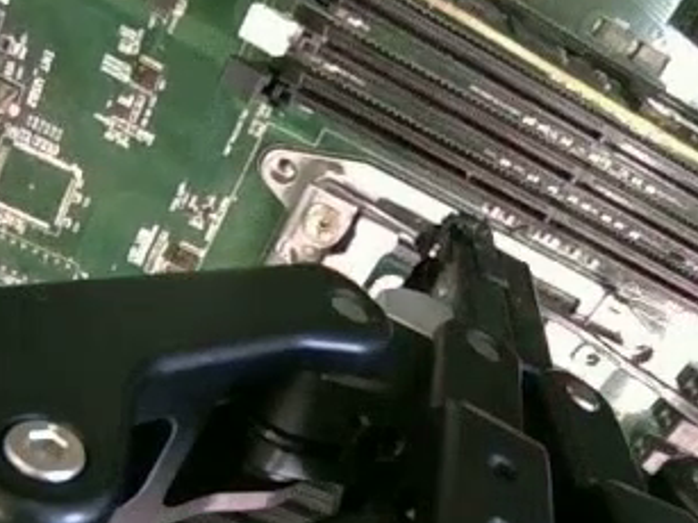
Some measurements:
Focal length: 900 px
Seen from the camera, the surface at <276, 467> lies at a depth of 0.109 m.
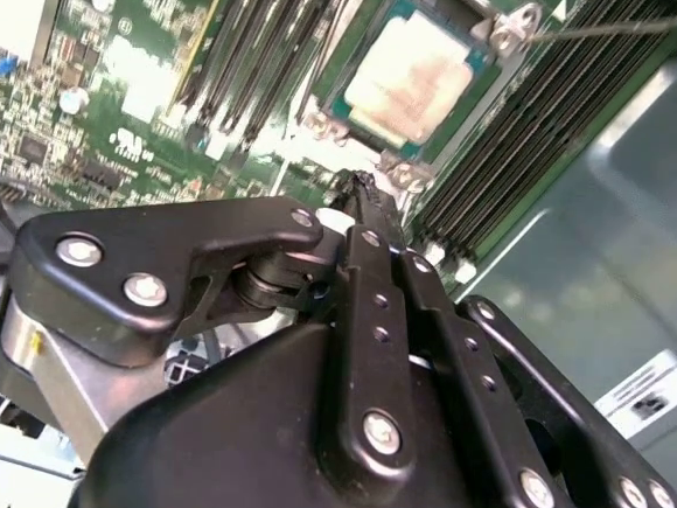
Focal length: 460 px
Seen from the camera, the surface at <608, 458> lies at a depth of 0.091 m.
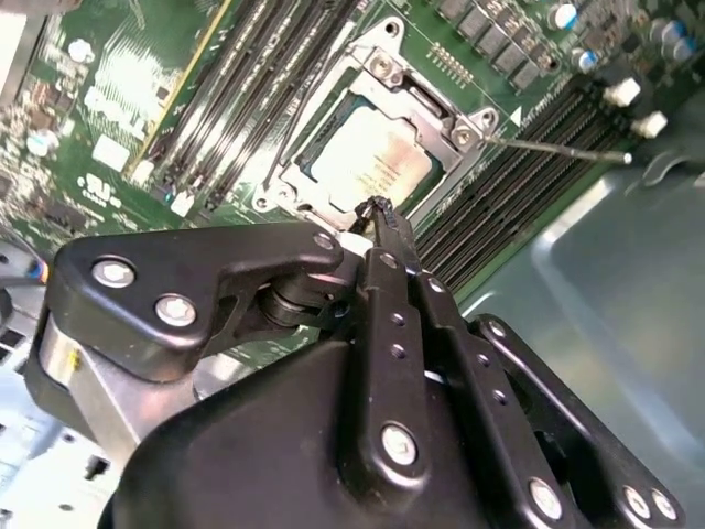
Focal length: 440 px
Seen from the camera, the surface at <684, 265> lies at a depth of 0.155 m.
